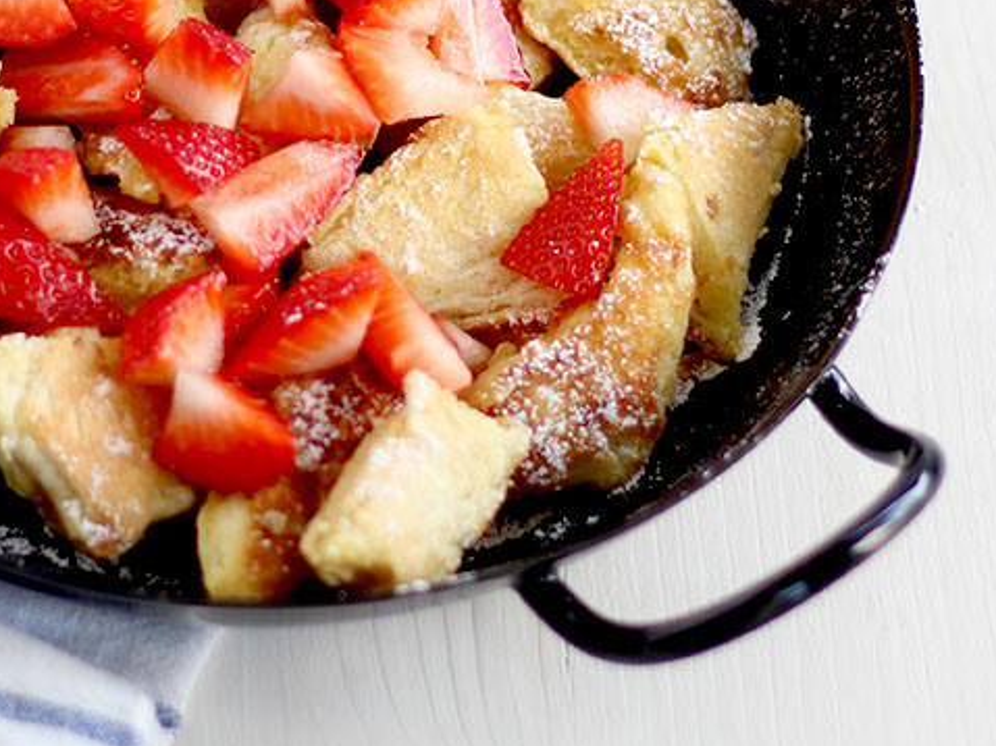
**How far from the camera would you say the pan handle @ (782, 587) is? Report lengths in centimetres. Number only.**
48.5

